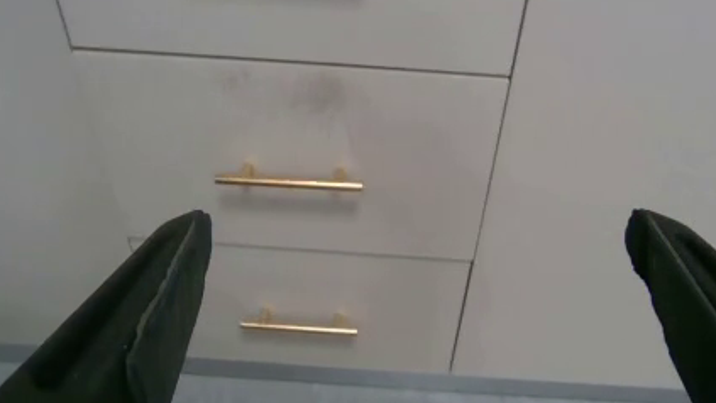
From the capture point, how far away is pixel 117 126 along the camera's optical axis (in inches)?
22.36

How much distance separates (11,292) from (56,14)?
412mm

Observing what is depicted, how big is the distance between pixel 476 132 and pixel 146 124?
1.073ft

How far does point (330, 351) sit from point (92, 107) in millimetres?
441

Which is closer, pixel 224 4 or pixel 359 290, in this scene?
pixel 224 4

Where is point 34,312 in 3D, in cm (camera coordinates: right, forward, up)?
(-43.7, 75.9, -15.1)

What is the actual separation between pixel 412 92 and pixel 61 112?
34.5 cm

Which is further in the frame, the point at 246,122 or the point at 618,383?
the point at 618,383

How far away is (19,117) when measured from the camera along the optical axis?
1.867 ft

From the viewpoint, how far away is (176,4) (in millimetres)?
490

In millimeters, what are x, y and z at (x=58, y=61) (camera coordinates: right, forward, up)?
(-275, 530, 128)

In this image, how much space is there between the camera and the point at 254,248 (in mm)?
661

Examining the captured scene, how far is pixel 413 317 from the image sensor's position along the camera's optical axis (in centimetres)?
72.1

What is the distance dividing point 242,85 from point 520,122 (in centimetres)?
26.7

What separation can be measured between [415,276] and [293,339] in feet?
0.710

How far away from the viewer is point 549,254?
641mm

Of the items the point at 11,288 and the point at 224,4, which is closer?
the point at 224,4

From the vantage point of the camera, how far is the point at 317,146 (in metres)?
0.570

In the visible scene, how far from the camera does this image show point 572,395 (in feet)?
2.556

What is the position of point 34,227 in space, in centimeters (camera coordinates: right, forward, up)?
(-37.7, 66.1, -3.2)

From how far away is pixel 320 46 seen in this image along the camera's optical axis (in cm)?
50.5
